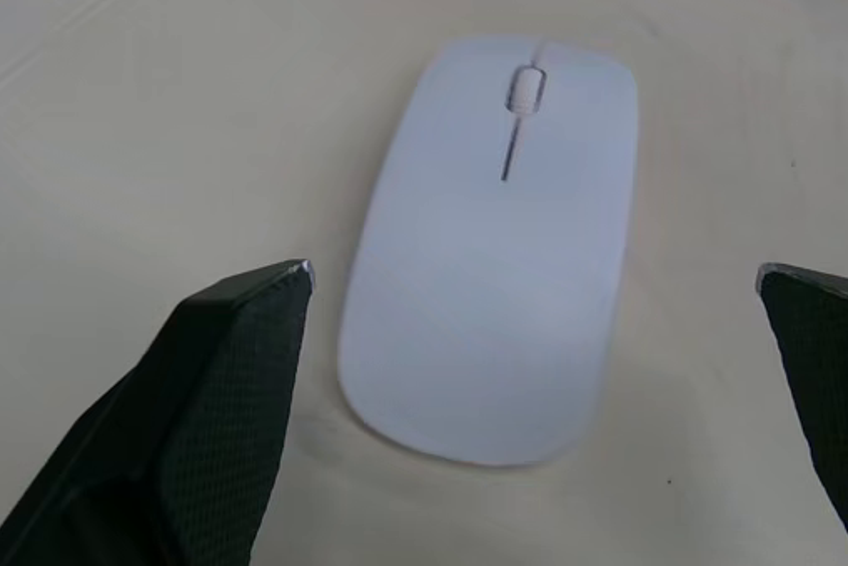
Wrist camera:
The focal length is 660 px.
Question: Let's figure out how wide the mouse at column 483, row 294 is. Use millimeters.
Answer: about 56 millimeters

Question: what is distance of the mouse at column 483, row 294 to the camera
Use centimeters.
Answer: about 13.3 centimeters

